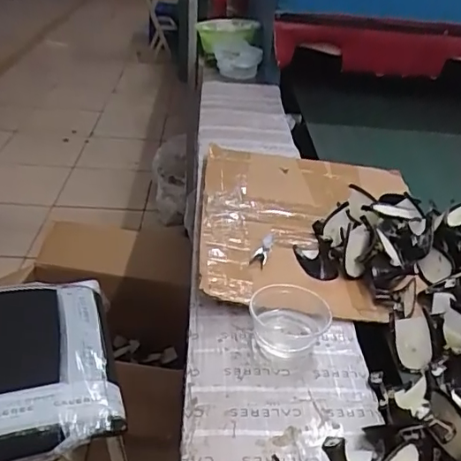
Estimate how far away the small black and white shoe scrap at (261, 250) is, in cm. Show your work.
Endpoints: (271, 233), (252, 264)
Actual size: about 4.9 cm
Apparent size = sqrt((271 - 252)^2 + (264 - 233)^2) = 36 px
Focal length: about 540 px
Distance = focal length * actual size / apparent size = 540 * 4.9 / 36 = 73.5 cm
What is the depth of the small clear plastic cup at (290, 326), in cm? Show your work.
Endpoints: (250, 316), (332, 316)
Actual size: about 9.2 cm
Apparent size = 332 - 250 = 82 px
Distance = focal length * actual size / apparent size = 540 * 9.2 / 82 = 60.6 cm
